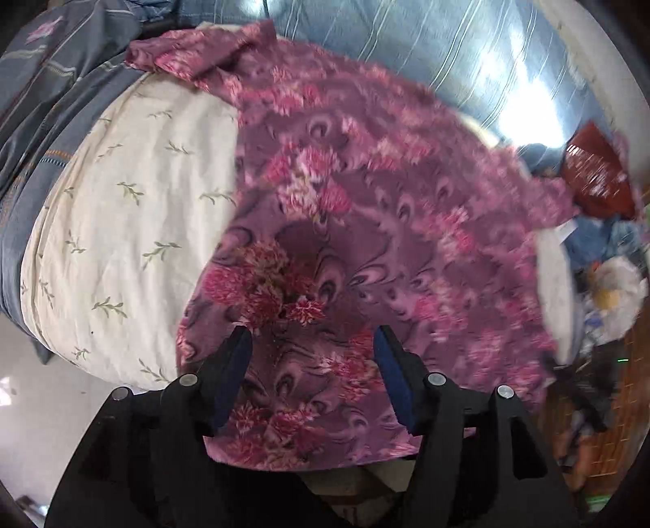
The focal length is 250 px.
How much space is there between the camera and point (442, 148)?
226mm

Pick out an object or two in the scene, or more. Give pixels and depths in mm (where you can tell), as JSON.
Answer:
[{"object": "cream leaf-print sheet", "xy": [122, 228], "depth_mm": 123}, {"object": "grey-blue cover", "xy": [37, 122]}, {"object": "blue striped blanket", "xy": [427, 53]}, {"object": "red packet", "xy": [597, 175]}]

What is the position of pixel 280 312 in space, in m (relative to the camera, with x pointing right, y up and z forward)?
(-0.019, -0.024, 0.131)

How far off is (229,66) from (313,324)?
24.8 centimetres

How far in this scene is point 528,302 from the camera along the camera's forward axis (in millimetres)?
188

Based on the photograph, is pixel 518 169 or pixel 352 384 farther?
pixel 518 169

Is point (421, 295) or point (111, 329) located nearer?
point (111, 329)

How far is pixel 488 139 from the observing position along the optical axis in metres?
0.34

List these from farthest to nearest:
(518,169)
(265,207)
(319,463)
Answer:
(518,169), (265,207), (319,463)

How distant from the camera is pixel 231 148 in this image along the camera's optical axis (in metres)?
0.15

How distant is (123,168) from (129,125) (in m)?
0.05

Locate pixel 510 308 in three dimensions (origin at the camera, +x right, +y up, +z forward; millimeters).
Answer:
(178, -39, 177)

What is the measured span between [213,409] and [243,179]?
132 mm

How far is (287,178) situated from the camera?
6.01 inches

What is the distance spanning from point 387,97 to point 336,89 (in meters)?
0.07

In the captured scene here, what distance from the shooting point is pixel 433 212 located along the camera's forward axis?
17.9 cm

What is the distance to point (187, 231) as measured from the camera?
0.13 meters

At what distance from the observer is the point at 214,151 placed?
150 mm
